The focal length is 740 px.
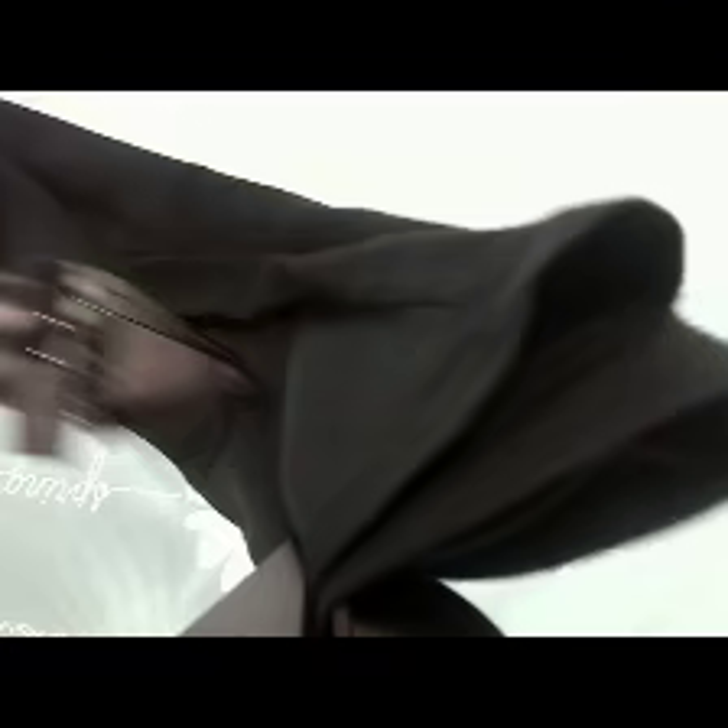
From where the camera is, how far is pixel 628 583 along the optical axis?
38.6 cm

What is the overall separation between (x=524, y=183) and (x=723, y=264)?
4.26 inches

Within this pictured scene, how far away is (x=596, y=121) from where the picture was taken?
393 millimetres

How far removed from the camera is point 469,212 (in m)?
0.421

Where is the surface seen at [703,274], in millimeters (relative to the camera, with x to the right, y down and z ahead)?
(193, -65, 372)

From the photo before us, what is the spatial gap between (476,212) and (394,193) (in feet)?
0.166

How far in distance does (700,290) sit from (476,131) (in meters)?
0.148

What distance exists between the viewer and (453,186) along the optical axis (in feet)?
1.394

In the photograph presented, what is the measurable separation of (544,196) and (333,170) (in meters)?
0.128

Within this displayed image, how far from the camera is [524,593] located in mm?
406

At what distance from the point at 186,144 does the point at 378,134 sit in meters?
0.136

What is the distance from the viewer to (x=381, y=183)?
1.452ft

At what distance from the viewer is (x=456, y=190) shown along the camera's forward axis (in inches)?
16.70

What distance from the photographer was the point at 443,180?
16.83 inches

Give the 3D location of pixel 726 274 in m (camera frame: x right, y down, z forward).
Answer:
(0.202, -0.064, 0.368)

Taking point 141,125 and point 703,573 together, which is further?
point 141,125

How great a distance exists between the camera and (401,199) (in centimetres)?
43.8

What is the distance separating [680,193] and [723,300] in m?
0.058

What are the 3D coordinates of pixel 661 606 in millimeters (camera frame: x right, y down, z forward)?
(176, 103, 381)
